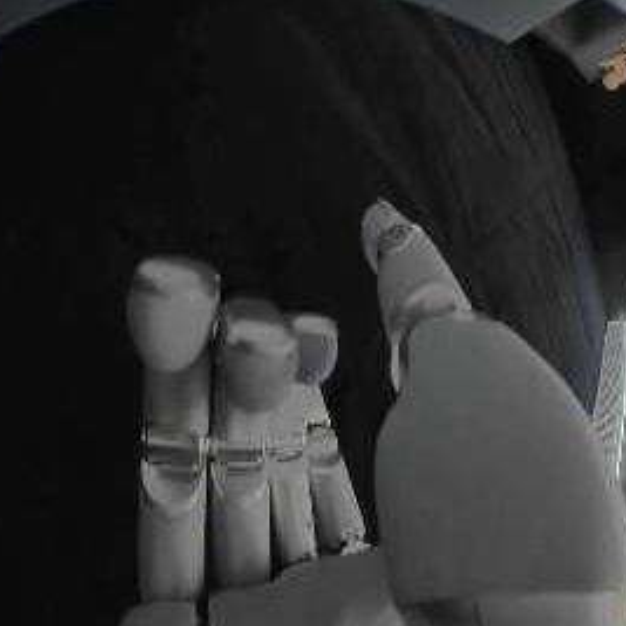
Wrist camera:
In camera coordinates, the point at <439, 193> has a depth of 0.949 meters.
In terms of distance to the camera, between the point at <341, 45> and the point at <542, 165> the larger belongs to the point at <542, 165>.
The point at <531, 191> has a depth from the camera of 1.374 meters.
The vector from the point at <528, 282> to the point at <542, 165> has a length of 0.769 meters.
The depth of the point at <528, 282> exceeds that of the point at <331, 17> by 0.479 meters.
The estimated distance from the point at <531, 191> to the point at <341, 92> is 1.219 meters.
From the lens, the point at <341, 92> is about 0.772 meters away.
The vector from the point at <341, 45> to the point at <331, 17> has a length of 0.083 meters.
